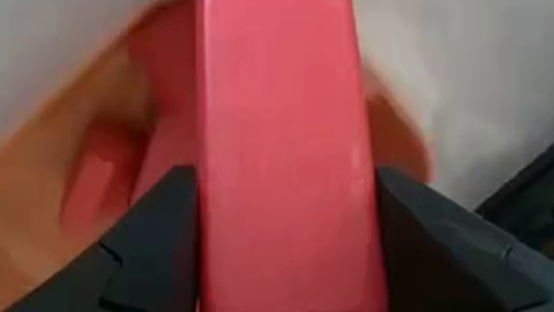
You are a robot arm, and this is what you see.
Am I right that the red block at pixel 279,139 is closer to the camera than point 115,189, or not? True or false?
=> true
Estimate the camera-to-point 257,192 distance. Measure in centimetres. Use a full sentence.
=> From the viewpoint of this photo, point 257,192 is 10.1 cm away.
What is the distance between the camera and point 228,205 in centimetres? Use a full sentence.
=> Measured from the camera, point 228,205 is 9.9 cm away.
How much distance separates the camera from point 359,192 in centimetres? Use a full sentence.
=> From where the picture was taken, point 359,192 is about 10.3 cm away.
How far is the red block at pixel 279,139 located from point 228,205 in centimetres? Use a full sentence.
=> The distance from the red block at pixel 279,139 to point 228,205 is 1.5 cm.
